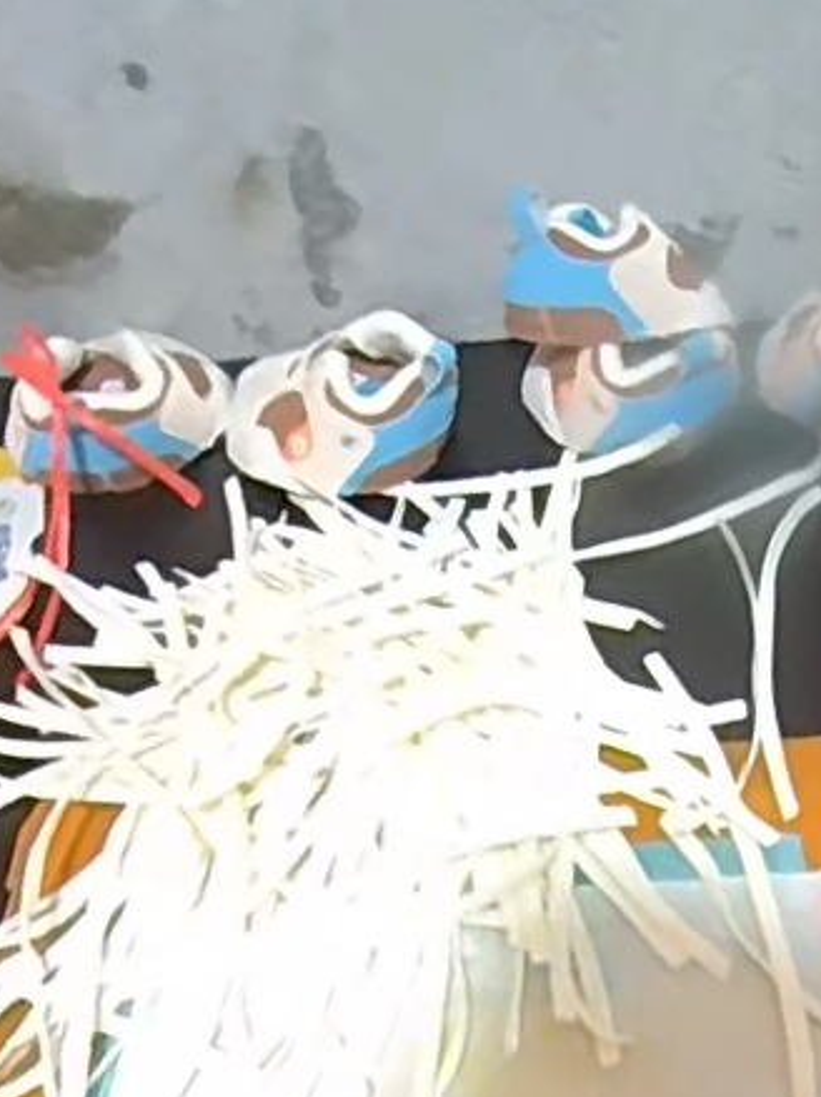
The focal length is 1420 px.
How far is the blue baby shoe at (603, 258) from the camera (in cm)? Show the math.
Edge pixels: (501, 287), (729, 308)
Physical span across the view ~ 9.8 cm
Span in the image = sqrt((729 - 501)**2 + (308 - 287)**2) = 229 px
Depth = focal length * physical span / span in the image = 1420 * 9.8 / 229 = 60.8 cm
